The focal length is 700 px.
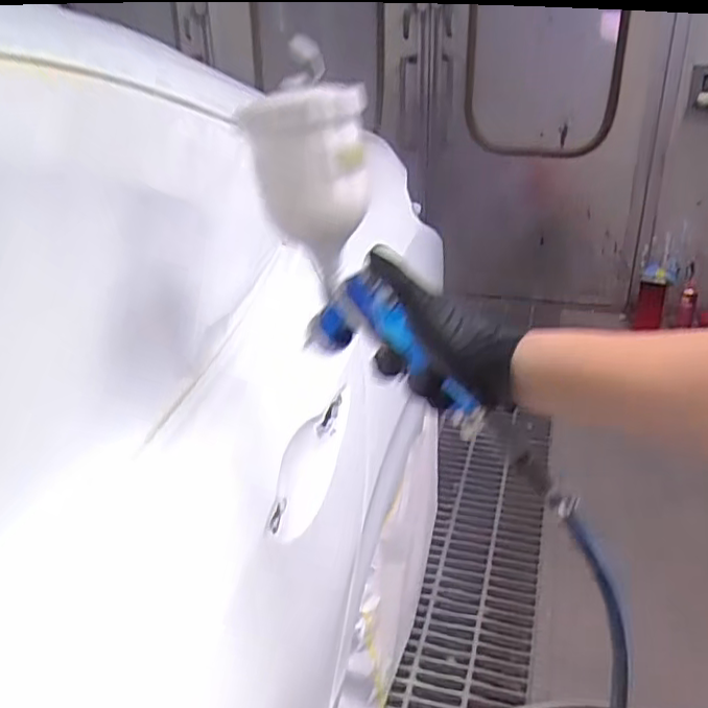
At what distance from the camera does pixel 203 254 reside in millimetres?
765

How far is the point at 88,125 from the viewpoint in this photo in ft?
2.14

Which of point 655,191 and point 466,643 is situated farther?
point 466,643

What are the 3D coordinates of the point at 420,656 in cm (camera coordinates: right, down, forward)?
(17.2, 78.6, 181.5)

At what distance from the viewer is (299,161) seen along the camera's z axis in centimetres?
53.7

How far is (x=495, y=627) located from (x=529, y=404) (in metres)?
1.54

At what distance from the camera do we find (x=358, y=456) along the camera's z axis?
1.07 metres

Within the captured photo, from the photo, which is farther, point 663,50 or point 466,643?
point 466,643

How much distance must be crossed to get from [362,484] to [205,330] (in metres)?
0.44

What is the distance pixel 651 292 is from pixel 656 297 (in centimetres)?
2.9

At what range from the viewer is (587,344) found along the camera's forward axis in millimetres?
512

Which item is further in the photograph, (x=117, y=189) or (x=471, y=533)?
(x=471, y=533)

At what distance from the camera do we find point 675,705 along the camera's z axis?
1596mm

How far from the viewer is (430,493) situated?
1.50 metres

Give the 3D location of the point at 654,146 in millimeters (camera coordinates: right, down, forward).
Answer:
(622, -429, 1446)

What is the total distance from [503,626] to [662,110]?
1339 millimetres

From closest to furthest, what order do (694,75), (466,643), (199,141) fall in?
(199,141)
(694,75)
(466,643)

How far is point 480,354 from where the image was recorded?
1.762 feet

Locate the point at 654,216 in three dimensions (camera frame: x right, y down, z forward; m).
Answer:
(0.789, -0.361, 1.835)

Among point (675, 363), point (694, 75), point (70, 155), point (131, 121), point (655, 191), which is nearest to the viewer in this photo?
point (675, 363)

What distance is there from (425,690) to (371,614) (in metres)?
0.44

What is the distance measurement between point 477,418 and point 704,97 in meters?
1.34

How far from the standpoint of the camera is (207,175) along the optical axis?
31.72 inches
